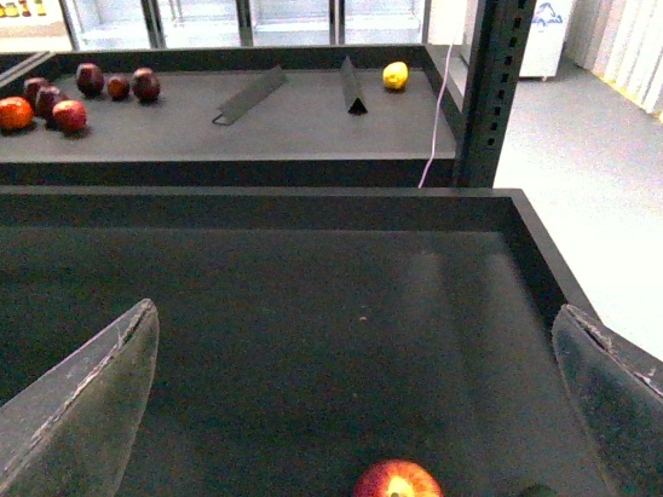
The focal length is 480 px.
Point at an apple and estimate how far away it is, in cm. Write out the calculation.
Location: (390, 478)
Edges: (361, 478), (432, 478)
Size in pixels = 432 - 361 = 71 px
Real size ≈ 6.1 cm
Depth = focal length × real size / size in pixels = 480 × 6.1 / 71 = 41.2 cm
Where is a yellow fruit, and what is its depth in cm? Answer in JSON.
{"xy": [395, 74], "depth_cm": 132.3}
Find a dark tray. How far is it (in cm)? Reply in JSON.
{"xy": [346, 330], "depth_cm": 63.0}
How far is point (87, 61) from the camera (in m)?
1.52
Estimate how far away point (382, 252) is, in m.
0.76
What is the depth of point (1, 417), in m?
0.06
